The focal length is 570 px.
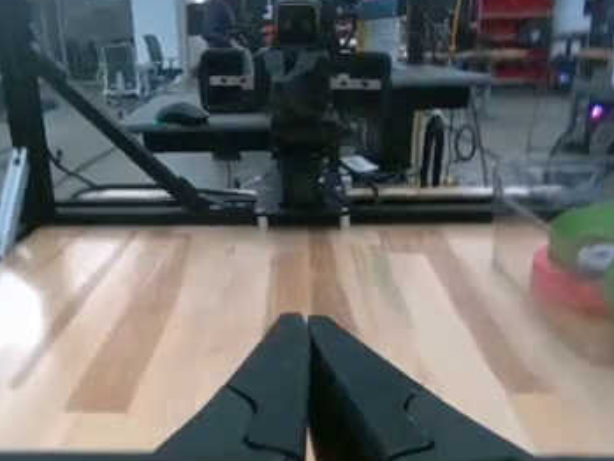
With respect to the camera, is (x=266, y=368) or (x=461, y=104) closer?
(x=266, y=368)

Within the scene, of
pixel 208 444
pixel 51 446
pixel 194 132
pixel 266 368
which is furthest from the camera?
pixel 194 132

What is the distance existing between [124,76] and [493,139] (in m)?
3.189

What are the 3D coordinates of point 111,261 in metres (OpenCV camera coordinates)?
(-0.226, 0.036, 0.641)

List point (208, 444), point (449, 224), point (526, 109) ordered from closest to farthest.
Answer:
point (208, 444)
point (449, 224)
point (526, 109)

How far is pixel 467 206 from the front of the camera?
0.800 meters

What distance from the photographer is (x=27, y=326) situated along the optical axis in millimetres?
493

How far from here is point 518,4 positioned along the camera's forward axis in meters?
4.914

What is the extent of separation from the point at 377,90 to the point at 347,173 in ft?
0.899

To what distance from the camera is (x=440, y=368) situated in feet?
1.454

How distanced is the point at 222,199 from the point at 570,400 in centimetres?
51.6

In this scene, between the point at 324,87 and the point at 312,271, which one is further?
the point at 312,271

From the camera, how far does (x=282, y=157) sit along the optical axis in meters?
0.749

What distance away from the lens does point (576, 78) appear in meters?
5.078

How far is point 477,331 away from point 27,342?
15.10 inches

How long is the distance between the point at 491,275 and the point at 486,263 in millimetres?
33

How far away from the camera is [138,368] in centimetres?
43.3

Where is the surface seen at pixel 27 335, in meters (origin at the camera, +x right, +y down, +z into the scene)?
(-0.246, 0.092, 0.479)

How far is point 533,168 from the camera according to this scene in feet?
2.327

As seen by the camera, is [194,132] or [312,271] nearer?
[312,271]

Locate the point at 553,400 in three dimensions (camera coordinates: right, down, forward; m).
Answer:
(0.168, 0.117, 0.408)

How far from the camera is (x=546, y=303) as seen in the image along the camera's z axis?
1.732ft

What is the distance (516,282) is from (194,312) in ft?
1.048
